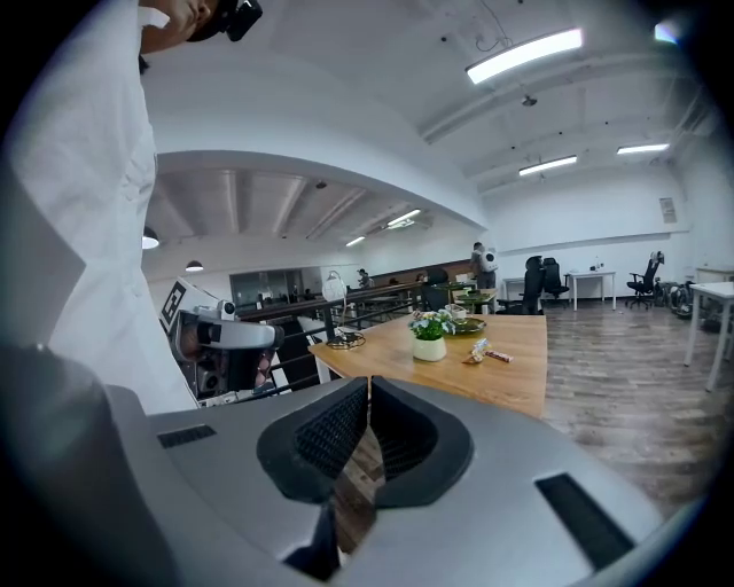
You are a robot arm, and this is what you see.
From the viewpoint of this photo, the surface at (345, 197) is four hundred thirty-eight centimetres away.
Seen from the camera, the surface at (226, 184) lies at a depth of two hundred eighty-five centimetres.
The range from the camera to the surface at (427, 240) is five hundred eighty centimetres.
